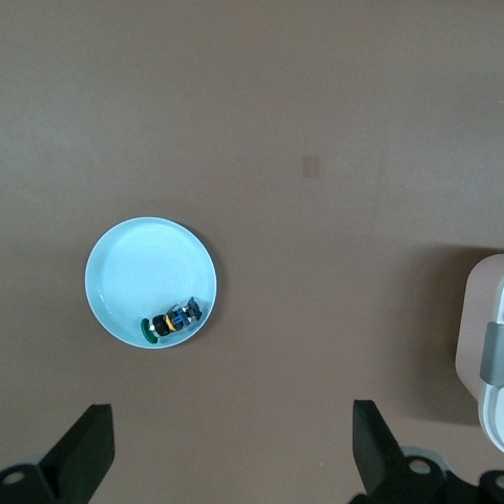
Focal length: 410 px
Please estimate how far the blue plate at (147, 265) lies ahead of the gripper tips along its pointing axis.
approximately 41.5 cm
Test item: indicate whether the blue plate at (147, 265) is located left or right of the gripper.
left
